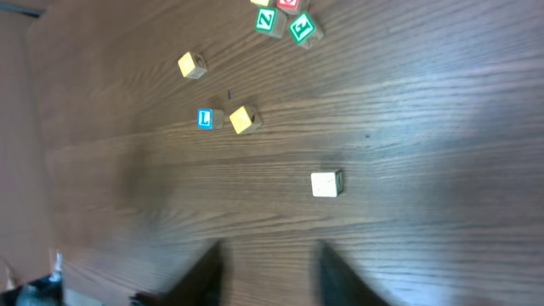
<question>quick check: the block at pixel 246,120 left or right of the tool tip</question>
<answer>left</answer>
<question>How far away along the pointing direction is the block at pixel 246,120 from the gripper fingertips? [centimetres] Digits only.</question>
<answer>30.6</answer>
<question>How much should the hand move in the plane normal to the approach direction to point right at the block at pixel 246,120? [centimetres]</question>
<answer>3.5 to the left / 5.2 down</answer>
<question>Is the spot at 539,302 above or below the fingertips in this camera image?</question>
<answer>below</answer>
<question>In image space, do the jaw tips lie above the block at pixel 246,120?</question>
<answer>no</answer>
